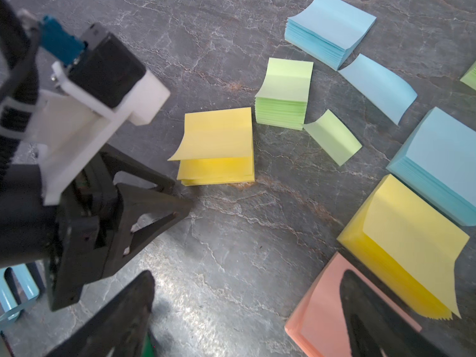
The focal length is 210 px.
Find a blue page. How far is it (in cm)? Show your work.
Location: (389, 92)
Edge pixels: (354, 60), (407, 108)
Apparent size = √((407 − 354)² + (108 − 60)²) = 72 px
Real size ≈ 7.5 cm
Depth = focal length × real size ÷ apparent size = 210 × 7.5 ÷ 72 = 21.9 cm
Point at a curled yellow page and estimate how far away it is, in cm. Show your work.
Location: (405, 241)
Edge pixels: (390, 287), (445, 217)
Apparent size = √((445 − 390)² + (287 − 217)²) = 89 px
Real size ≈ 7.6 cm
Depth = focal length × real size ÷ apparent size = 210 × 7.6 ÷ 89 = 17.9 cm
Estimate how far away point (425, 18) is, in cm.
25.4
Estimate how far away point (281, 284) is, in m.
0.195
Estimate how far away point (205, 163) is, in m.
0.210
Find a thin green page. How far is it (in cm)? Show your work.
Location: (328, 130)
Edge pixels: (317, 119), (351, 156)
Apparent size = √((351 − 317)² + (156 − 119)²) = 50 px
Real size ≈ 5.0 cm
Depth = focal length × real size ÷ apparent size = 210 × 5.0 ÷ 50 = 21.0 cm
